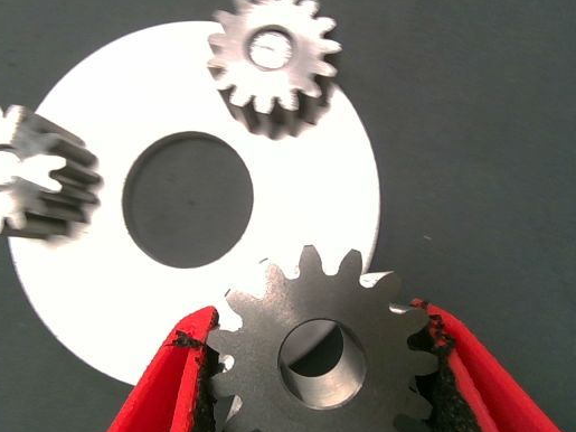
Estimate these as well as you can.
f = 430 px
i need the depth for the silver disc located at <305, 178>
15.2 cm

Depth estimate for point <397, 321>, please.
7.8 cm

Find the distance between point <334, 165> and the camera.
15.2 cm

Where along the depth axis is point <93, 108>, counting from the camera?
15.7 cm

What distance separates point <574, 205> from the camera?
15.6 cm

